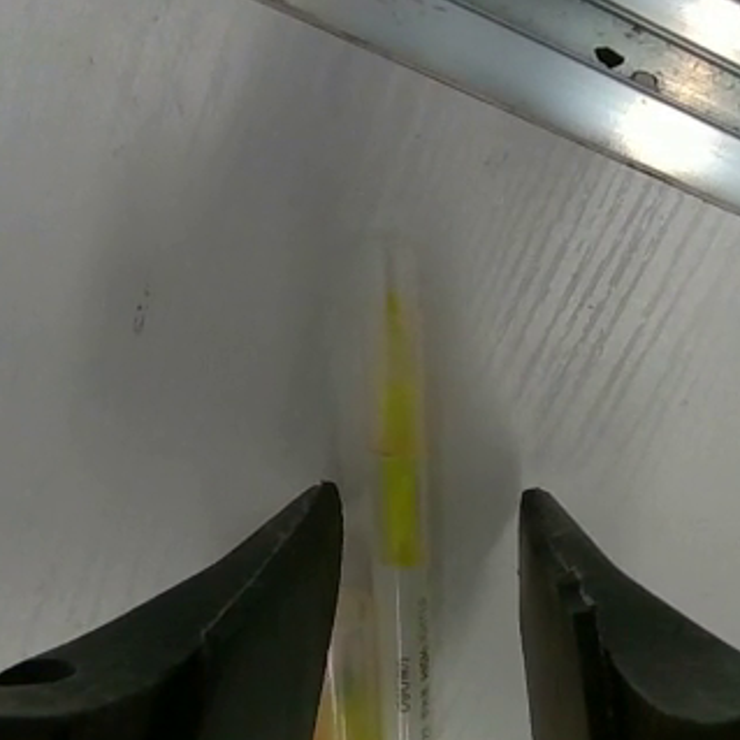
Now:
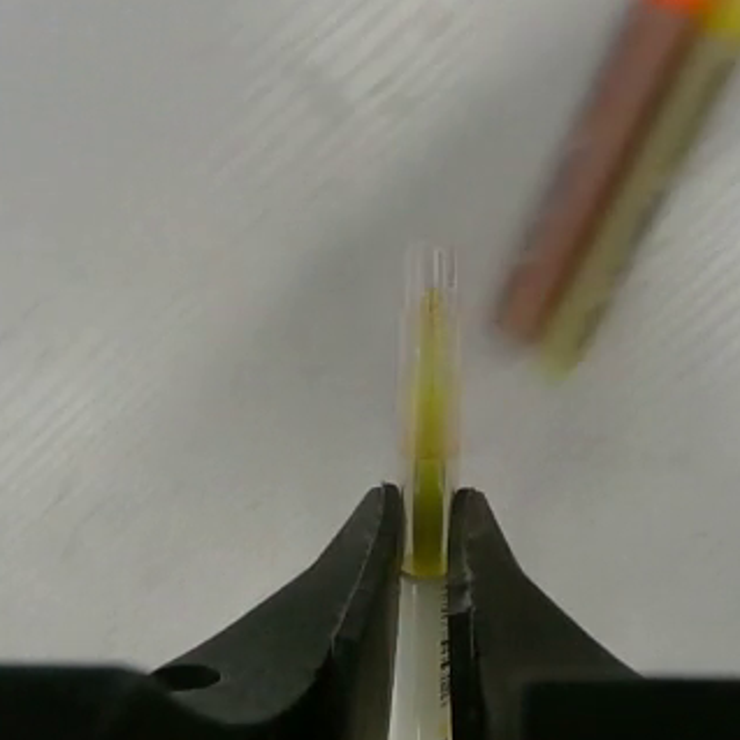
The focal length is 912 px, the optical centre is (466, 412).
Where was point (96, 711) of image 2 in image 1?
on the gripper
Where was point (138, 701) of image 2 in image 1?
on the gripper
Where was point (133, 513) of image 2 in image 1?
out of view
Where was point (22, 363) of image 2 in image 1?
out of view
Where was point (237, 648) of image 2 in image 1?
on the gripper
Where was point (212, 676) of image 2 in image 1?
on the gripper
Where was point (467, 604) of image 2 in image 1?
on the gripper
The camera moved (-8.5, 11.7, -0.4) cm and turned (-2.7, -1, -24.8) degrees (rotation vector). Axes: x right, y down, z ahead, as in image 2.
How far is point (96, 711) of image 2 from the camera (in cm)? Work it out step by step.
In image 1: it moves with the camera, so can't triangulate
Depth by eye ≈ 3.8 cm
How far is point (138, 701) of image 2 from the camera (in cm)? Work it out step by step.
In image 1: it moves with the camera, so can't triangulate
Depth by eye ≈ 4.0 cm
